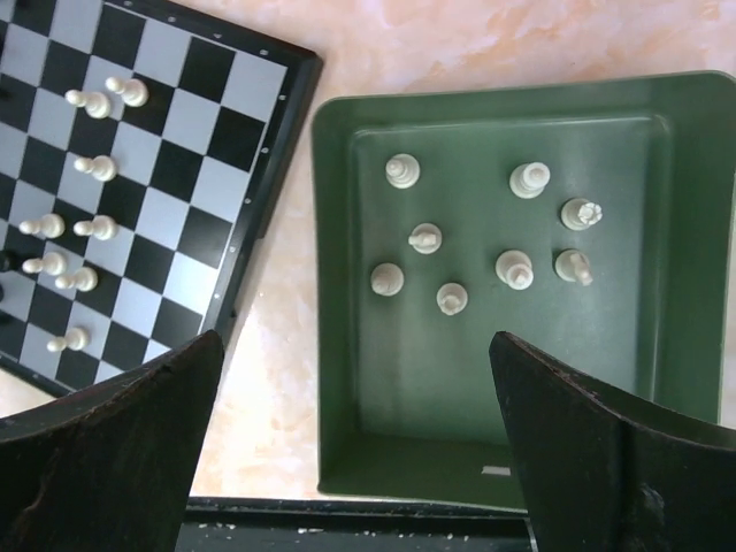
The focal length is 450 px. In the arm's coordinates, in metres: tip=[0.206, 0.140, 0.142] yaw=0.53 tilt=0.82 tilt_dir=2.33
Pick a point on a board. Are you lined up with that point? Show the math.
Board: pixel (200, 154)
Where the gripper would land, going straight down: (409, 298)
Gap right in the image ≈ -0.126 m
Gap up in the image ≈ 0.085 m
Image right, in the arm's axes = (cos(yaw), sin(yaw)) = (cos(0.53), sin(0.53)) = (0.863, 0.506)
Image up, in the arm's axes = (-sin(yaw), cos(yaw)) = (-0.506, 0.863)
Move = gap right × image right + gap up × image up = -0.126 × (0.863, 0.506) + 0.085 × (-0.506, 0.863) = (-0.152, 0.010) m
New position = tip + move = (0.206, 0.140) + (-0.152, 0.010) = (0.054, 0.150) m
Length of the move = √((-0.152)² + 0.010²) = 0.152 m
Lined up (within 0.02 m)? 0.152 ≥ 0.02, so no
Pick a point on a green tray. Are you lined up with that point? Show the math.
Green tray: pixel (642, 146)
Where the gripper would land, going straight down: (409, 298)
Gap right in the image ≈ 0.123 m
Gap up in the image ≈ 0.085 m
Image right, in the arm's axes = (cos(yaw), sin(yaw)) = (cos(0.53), sin(0.53)) = (0.863, 0.506)
Image up, in the arm's axes = (-sin(yaw), cos(yaw)) = (-0.506, 0.863)
Move = gap right × image right + gap up × image up = 0.123 × (0.863, 0.506) + 0.085 × (-0.506, 0.863) = (0.063, 0.136) m
New position = tip + move = (0.206, 0.140) + (0.063, 0.136) = (0.269, 0.276) m
Length of the move = √(0.063² + 0.136²) = 0.150 m
Lined up (within 0.02 m)? 0.150 ≥ 0.02, so no
